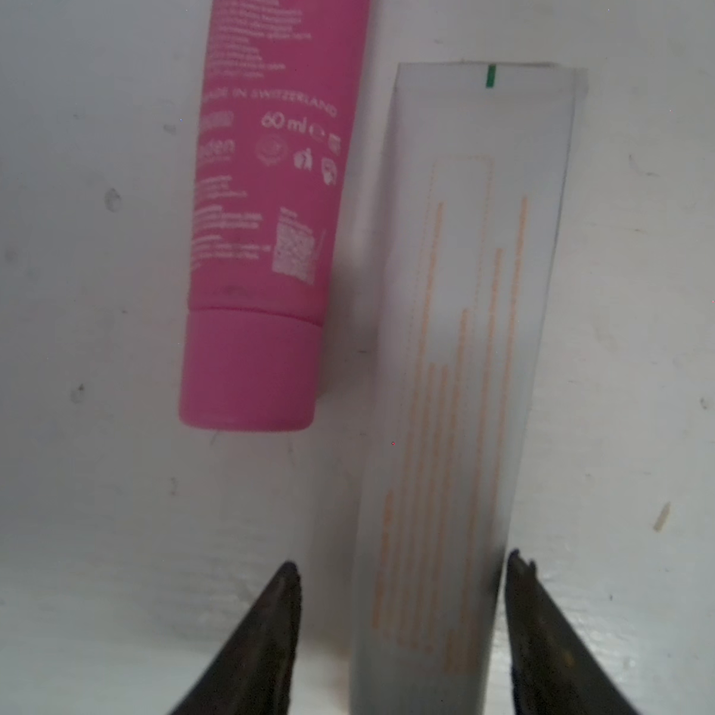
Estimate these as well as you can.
**Question:** In your own frame, how far and which ways do you need to move to touch the pink tube at <261, 248>? Answer in cm. Tell me briefly.
**Answer:** Go 2.9 cm to the left, 6.8 cm up and 2.3 cm forward.

